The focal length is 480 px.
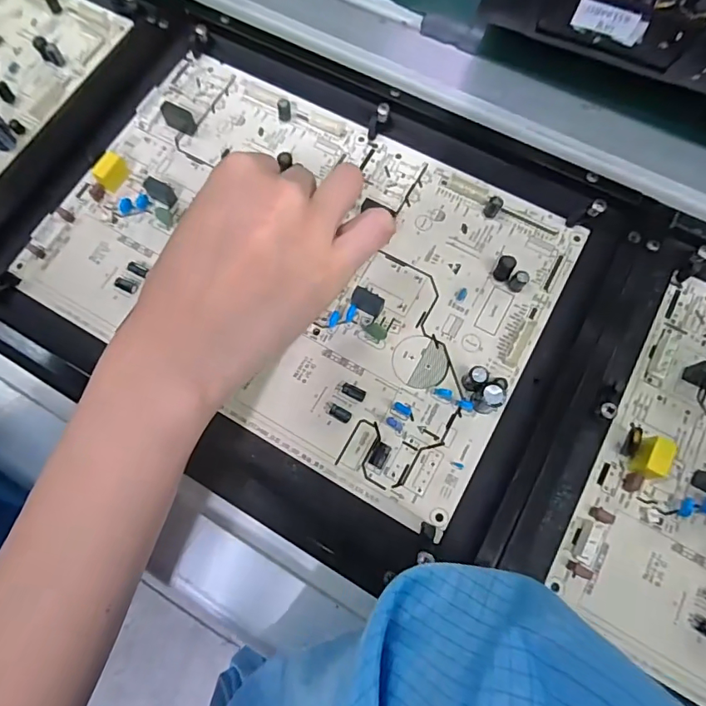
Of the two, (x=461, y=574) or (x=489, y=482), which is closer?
(x=461, y=574)

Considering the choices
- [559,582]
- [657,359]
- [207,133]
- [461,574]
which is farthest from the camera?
[207,133]

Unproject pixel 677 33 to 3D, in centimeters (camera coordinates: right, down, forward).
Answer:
(16.3, -16.1, 25.4)

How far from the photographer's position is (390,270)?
0.286 meters

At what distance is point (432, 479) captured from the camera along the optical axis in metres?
0.254

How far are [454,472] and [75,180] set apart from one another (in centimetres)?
28.8

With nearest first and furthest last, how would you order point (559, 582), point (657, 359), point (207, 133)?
point (559, 582)
point (657, 359)
point (207, 133)

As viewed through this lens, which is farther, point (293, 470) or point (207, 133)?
point (207, 133)

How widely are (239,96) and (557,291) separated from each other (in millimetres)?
239

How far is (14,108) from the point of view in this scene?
0.310 m

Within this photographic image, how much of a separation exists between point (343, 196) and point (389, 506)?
6.04 inches

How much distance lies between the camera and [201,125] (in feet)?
1.014

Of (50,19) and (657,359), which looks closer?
(657,359)

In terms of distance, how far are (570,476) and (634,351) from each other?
0.258 feet

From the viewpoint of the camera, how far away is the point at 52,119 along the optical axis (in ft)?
1.008

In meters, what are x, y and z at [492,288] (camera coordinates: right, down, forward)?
(0.080, -0.037, 0.284)

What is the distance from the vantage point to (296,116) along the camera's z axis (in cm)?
31.2

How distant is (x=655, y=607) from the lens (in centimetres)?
23.9

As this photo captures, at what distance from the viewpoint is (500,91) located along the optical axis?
31.2 centimetres

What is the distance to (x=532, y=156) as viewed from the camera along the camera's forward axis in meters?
0.304

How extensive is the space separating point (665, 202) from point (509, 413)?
6.23 inches

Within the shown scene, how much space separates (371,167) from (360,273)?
7.3 cm

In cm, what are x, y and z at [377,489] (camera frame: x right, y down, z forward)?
(1.2, 7.0, 25.1)
